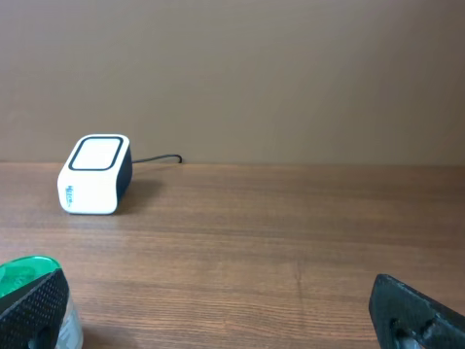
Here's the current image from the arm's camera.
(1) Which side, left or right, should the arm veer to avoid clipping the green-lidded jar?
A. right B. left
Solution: A.
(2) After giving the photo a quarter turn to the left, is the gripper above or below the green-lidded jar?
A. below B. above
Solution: B.
